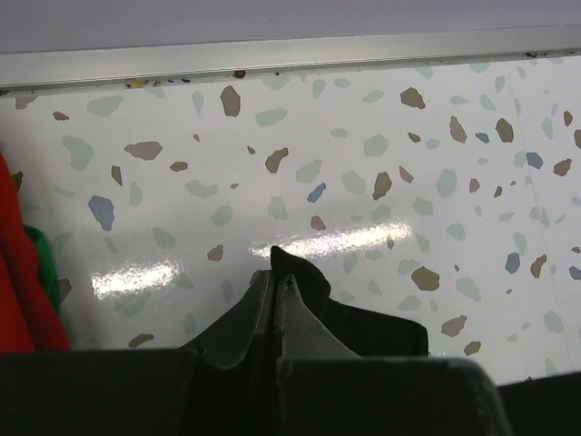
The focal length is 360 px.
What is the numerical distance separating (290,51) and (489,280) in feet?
0.691

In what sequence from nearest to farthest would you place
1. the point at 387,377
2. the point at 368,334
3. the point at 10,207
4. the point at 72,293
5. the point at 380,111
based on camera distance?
1. the point at 387,377
2. the point at 10,207
3. the point at 72,293
4. the point at 368,334
5. the point at 380,111

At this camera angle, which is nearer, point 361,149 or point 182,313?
point 182,313

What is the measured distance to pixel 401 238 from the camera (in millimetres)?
240

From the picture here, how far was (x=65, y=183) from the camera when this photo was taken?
7.99 inches

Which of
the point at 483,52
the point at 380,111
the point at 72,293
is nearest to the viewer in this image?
the point at 72,293

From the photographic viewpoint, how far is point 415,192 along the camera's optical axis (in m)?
0.245

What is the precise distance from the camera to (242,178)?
223 millimetres

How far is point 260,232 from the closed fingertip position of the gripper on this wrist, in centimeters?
7.7

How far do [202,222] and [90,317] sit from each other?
8.2 centimetres

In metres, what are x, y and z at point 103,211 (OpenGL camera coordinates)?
(-0.113, 0.006, -0.205)

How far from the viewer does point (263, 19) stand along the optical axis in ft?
0.760

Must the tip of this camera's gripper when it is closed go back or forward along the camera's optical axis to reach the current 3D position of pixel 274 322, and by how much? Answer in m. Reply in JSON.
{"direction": "back", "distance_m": 0.056}

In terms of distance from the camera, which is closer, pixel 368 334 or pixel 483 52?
pixel 368 334

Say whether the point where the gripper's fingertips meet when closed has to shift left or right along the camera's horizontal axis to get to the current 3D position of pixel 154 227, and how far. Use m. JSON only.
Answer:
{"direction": "left", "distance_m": 0.076}

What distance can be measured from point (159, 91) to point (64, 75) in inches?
2.15

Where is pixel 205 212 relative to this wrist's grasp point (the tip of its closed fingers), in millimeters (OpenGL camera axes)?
(-47, 30, -69)

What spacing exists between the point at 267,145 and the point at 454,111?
14.1 centimetres

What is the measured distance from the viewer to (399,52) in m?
0.253

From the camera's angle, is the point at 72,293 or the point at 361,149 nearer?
the point at 72,293

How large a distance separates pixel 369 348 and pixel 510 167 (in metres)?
0.171

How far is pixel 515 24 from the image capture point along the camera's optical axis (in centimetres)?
27.0

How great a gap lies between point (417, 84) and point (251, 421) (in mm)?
252

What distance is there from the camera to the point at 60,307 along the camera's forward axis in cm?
19.6

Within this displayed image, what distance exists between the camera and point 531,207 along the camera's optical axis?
0.862 ft

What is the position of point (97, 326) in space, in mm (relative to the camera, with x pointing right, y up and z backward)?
(-113, -60, -199)

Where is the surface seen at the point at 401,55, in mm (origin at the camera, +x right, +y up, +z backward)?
(76, 119, -254)
